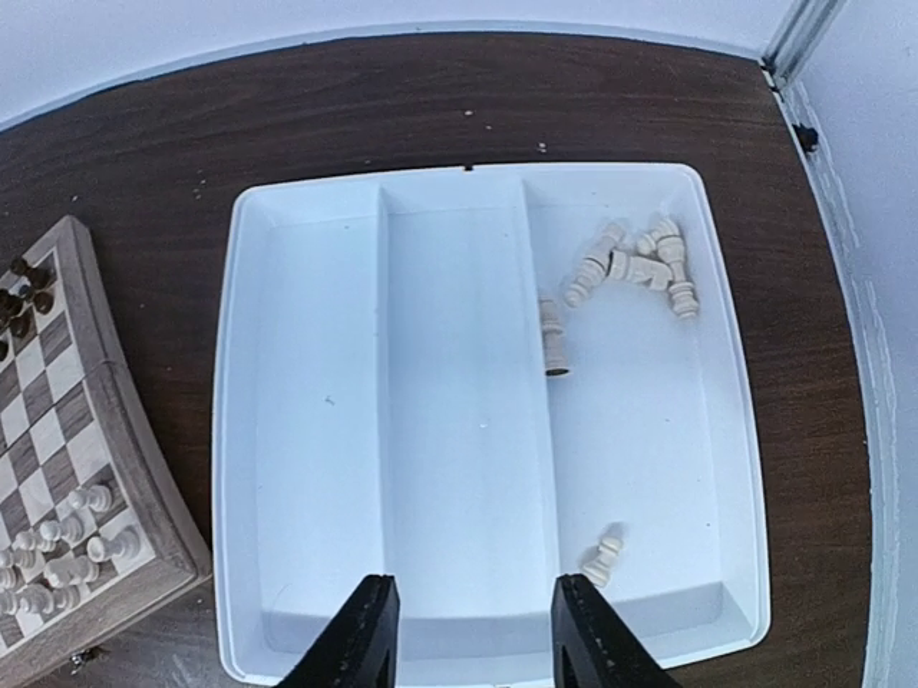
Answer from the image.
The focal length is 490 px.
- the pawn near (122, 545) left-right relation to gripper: left
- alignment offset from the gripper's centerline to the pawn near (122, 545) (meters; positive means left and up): (0.191, -0.099)
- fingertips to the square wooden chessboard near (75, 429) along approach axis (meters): 0.127
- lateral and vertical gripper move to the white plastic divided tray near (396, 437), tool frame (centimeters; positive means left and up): (3.9, -6.1)
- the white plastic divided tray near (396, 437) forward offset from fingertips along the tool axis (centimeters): 14.8
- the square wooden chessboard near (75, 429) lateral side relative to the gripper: left
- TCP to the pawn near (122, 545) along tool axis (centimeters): 7.9
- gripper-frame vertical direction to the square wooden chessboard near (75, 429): down
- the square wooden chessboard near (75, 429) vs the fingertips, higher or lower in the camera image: higher
